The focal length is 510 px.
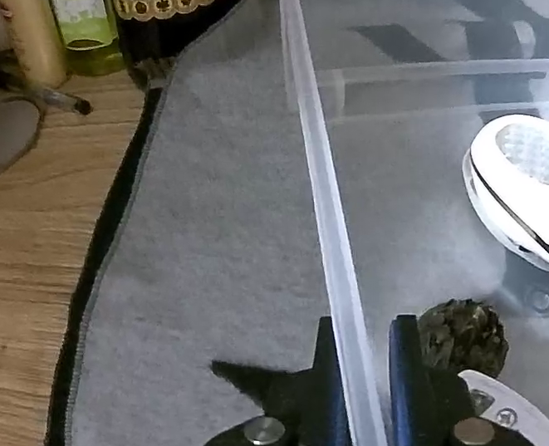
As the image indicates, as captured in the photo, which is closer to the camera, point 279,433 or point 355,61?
point 279,433

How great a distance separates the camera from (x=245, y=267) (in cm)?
19.1

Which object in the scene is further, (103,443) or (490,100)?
(490,100)

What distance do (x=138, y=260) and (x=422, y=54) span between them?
15.1 cm

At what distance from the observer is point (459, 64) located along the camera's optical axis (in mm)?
217

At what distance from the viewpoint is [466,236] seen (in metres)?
0.187

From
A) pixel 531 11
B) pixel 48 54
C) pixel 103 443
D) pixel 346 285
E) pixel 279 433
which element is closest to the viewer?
pixel 279 433

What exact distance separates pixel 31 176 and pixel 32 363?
0.348ft

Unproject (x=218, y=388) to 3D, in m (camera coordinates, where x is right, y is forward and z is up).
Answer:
(-0.020, 0.165, -0.055)

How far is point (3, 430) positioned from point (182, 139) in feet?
0.488

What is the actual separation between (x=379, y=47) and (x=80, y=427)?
194mm

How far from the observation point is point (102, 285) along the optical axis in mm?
197

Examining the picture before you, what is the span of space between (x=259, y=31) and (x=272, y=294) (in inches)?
5.57

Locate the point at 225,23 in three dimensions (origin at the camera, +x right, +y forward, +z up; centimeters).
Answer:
(-2.8, 24.8, 10.1)

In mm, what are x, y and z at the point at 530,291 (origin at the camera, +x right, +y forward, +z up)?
(93, 169, -26)

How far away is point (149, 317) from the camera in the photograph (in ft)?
0.605

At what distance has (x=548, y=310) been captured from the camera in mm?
163

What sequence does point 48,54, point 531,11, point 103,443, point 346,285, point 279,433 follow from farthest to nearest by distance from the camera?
point 48,54, point 531,11, point 103,443, point 346,285, point 279,433

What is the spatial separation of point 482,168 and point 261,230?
0.287 feet

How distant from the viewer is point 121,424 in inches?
6.37

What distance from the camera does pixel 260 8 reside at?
0.838 feet

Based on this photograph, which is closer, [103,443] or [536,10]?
[103,443]

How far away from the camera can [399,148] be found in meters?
0.219
